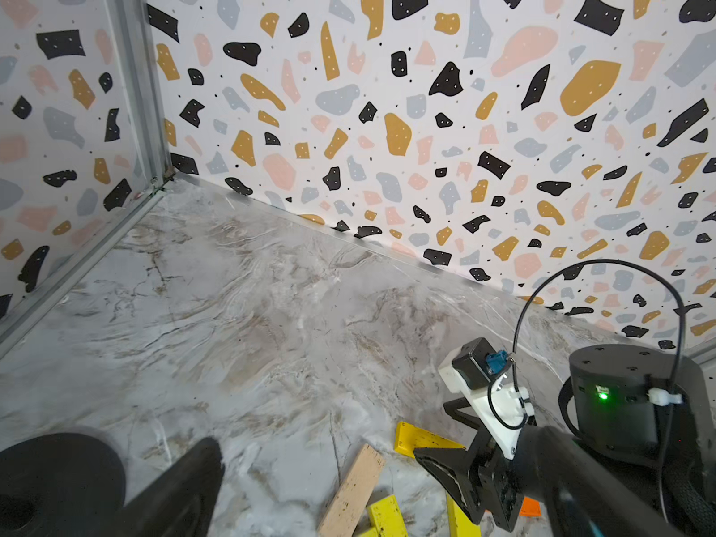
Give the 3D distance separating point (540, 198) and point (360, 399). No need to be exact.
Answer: 41cm.
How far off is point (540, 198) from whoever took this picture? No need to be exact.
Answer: 49cm.
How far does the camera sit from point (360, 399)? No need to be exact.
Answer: 38cm.
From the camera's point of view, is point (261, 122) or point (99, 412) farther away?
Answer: Point (261, 122).
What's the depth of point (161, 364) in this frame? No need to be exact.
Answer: 33cm.
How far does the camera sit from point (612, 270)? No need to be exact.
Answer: 56cm.
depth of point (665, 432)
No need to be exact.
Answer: 17cm.
